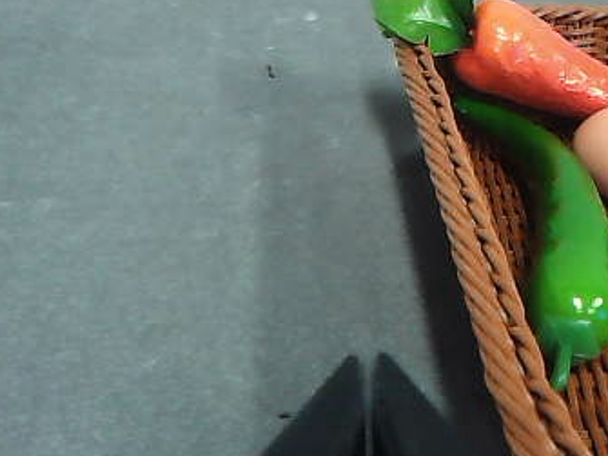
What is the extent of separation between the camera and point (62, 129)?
0.412 meters

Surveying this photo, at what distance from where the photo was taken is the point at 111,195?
0.368 m

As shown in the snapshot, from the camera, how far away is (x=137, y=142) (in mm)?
404

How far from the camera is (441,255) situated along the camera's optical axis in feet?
1.101

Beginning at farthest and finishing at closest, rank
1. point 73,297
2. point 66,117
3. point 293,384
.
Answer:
point 66,117, point 73,297, point 293,384

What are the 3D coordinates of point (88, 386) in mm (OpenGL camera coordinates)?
(-70, -51, -281)

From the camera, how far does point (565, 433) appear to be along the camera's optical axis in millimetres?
184

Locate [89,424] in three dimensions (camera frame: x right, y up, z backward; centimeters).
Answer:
(-6.6, -6.1, -26.9)

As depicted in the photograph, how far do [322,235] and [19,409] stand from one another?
5.23 inches

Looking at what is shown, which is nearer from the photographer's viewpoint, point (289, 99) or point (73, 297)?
point (73, 297)

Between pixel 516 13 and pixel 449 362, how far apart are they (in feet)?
0.528

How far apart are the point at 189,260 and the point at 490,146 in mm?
145

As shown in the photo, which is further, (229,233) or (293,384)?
(229,233)

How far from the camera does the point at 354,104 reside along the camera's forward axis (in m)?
0.439

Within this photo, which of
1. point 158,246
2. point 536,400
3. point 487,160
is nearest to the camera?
point 536,400

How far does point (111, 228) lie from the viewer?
34.9 cm

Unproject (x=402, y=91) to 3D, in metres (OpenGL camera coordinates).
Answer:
(0.054, 0.076, -0.452)

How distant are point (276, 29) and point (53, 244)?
0.764 feet

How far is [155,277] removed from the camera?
0.325m

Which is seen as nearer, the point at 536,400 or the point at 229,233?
the point at 536,400

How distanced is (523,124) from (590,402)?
137 mm

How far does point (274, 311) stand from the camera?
0.310 meters

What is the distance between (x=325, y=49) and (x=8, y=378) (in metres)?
0.284
